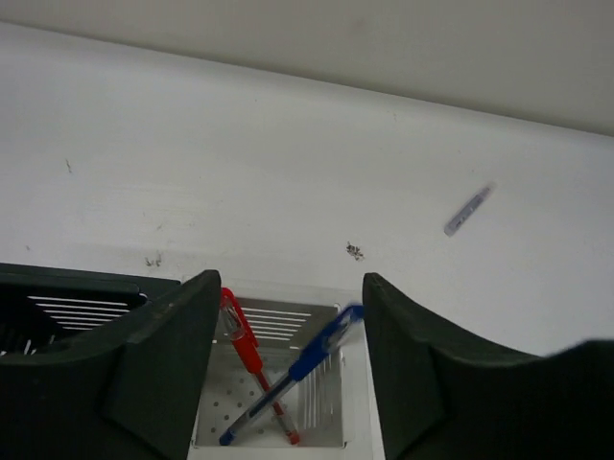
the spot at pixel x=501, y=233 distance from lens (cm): 46
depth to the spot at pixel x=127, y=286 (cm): 20
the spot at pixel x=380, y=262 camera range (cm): 40
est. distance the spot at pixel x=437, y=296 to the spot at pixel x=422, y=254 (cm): 5
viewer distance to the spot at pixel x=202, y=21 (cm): 44
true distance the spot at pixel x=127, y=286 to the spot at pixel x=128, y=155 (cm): 23
